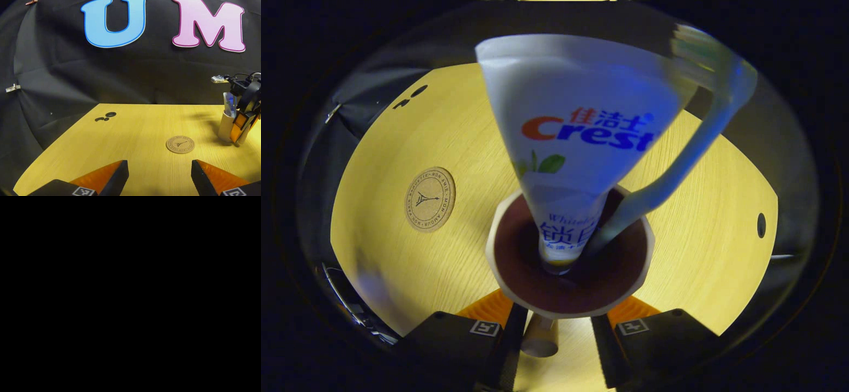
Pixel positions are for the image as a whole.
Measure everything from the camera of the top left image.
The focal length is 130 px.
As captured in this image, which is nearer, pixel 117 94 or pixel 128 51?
pixel 128 51

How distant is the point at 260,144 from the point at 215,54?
0.469m

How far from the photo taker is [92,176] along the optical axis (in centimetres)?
10.5

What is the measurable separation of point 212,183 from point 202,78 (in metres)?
0.573

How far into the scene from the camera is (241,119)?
22.7 cm

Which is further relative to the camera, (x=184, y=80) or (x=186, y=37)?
(x=184, y=80)

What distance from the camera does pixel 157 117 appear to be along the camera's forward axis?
52.1 cm

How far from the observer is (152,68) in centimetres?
56.9

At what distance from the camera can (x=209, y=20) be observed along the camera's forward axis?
1.310ft

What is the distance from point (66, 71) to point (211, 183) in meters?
0.724

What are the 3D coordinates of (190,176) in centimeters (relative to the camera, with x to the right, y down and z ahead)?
(12.1, 19.9, 21.9)

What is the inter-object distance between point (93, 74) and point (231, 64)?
2.228 ft

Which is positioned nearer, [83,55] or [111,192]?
[111,192]

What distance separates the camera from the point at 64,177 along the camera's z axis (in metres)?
0.254

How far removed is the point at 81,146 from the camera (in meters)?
0.388

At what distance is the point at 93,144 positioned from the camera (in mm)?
392

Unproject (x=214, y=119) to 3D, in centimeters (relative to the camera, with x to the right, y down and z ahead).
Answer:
(33.3, 9.4, 44.3)
